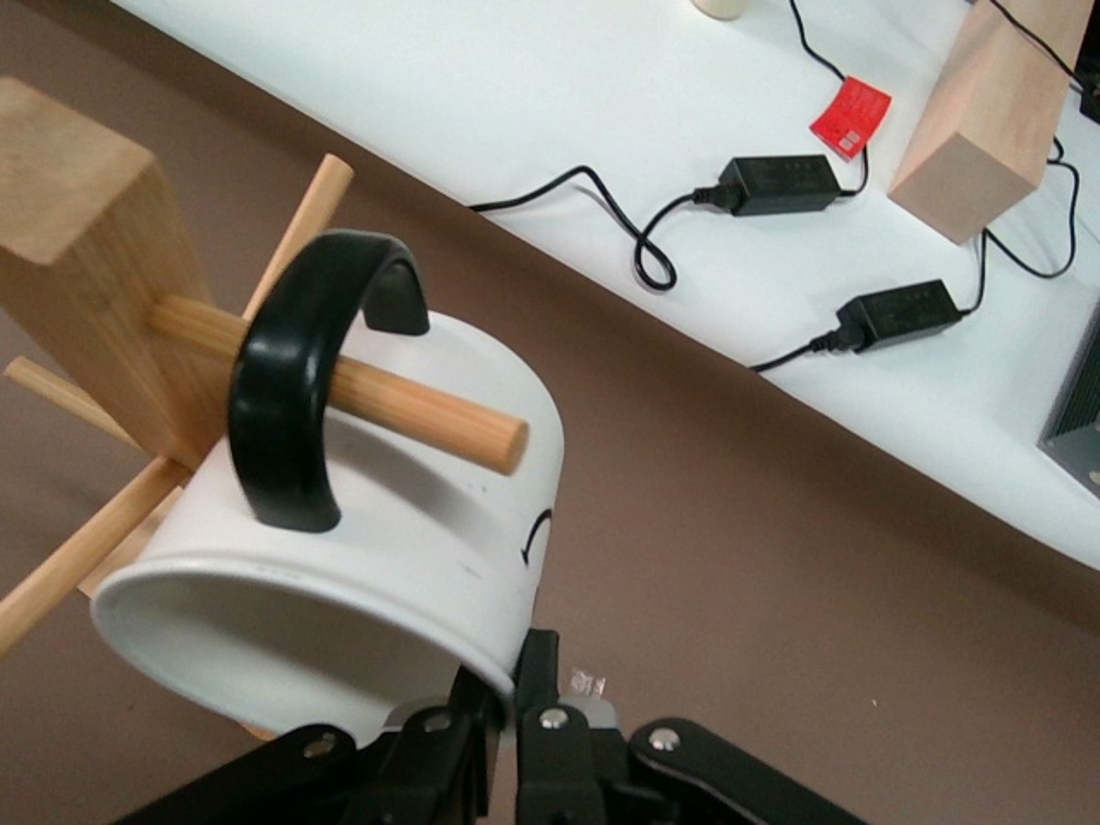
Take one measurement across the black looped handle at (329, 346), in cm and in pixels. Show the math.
Physical size ≈ 5.2 cm
Opposite edges: (253, 510), (381, 236)
Apparent size = √((381 − 253)² + (510 − 236)²) = 302 px
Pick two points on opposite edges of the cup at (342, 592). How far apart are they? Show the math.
Physical size ≈ 11.9 cm
Opposite edges: (241, 721), (523, 363)
Apparent size = √((523 − 241)² + (721 − 363)²) = 456 px
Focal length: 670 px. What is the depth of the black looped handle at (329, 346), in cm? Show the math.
Distance from the camera = focal length × physical size ÷ apparent size = 670 × 5.2 ÷ 302 = 11.5 cm
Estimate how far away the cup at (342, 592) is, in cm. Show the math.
Distance from the camera = focal length × physical size ÷ apparent size = 670 × 11.9 ÷ 456 = 17.5 cm
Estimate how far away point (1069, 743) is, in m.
0.500
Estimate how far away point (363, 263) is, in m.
0.113
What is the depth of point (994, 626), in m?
0.519
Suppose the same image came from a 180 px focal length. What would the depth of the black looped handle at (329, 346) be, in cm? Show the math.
Distance from the camera = focal length × physical size ÷ apparent size = 180 × 5.2 ÷ 302 = 3.1 cm
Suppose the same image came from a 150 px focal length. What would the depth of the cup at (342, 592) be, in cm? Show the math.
Distance from the camera = focal length × physical size ÷ apparent size = 150 × 11.9 ÷ 456 = 3.9 cm
